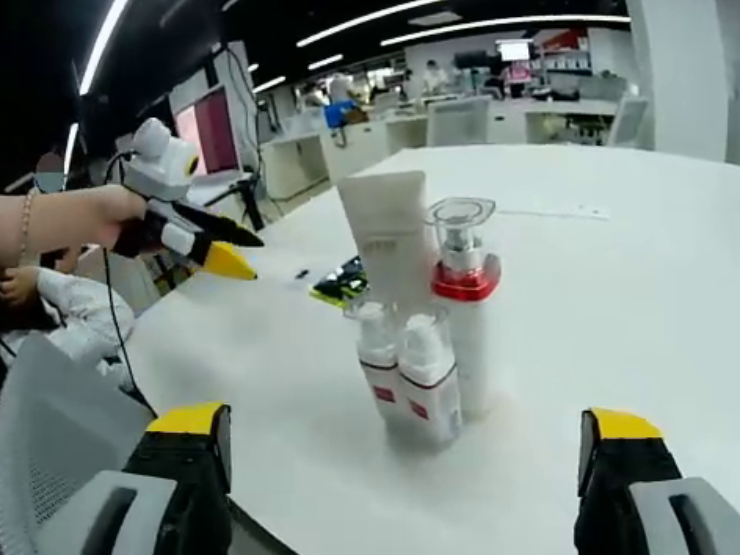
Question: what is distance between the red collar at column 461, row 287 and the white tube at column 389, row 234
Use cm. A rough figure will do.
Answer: approx. 6 cm

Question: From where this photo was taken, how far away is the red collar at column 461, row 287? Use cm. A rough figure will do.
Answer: approx. 18 cm

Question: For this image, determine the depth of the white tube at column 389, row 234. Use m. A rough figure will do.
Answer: approx. 0.21 m

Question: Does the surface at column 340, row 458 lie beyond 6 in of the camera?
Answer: yes

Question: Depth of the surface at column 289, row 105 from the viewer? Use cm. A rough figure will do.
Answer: approx. 493 cm

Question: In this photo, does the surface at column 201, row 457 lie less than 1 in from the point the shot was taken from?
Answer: no

